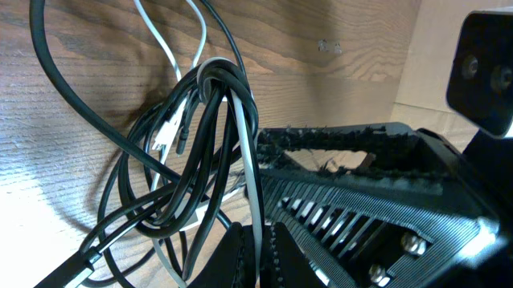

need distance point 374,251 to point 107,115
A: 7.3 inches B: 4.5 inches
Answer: A
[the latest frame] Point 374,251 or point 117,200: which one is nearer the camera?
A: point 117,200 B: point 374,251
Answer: B
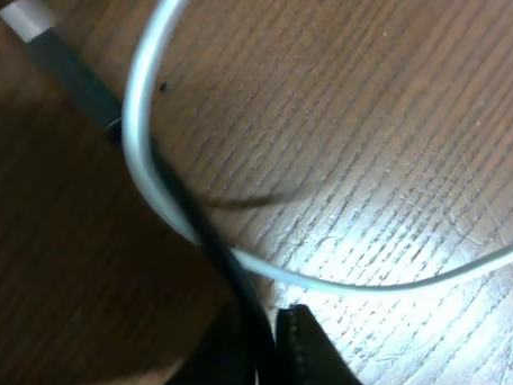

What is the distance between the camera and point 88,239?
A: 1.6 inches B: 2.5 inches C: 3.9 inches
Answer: C
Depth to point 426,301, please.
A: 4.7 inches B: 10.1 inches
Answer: A
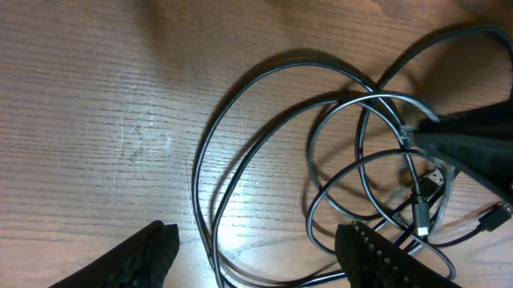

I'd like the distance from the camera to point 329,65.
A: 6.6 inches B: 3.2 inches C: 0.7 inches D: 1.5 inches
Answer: A
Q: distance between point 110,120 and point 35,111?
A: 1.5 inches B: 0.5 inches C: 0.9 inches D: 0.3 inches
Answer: A
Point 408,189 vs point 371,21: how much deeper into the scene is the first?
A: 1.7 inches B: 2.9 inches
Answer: B
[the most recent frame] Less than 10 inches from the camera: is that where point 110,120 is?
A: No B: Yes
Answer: B
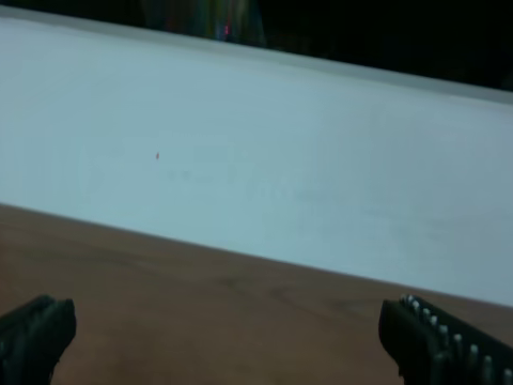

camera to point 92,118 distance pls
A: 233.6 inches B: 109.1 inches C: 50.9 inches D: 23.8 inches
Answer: D
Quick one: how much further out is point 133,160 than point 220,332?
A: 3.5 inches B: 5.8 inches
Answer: B
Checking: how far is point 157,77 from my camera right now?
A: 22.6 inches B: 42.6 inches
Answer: A
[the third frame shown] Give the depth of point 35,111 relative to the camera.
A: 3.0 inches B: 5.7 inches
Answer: B
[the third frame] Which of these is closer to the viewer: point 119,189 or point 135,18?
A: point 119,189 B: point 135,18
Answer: B
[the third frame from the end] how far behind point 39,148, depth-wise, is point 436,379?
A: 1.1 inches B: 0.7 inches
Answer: A
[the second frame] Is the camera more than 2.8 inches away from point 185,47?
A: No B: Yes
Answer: B
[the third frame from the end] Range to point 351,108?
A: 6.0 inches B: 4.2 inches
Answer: B
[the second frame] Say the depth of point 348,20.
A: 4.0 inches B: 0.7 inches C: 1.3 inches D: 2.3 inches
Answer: A
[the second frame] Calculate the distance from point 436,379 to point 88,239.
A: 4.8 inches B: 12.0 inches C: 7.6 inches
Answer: A
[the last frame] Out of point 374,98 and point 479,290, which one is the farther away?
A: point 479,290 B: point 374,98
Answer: A
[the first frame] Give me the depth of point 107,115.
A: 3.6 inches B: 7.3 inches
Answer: B
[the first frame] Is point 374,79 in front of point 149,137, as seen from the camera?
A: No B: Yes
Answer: A
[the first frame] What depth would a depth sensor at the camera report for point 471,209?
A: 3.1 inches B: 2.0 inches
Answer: A
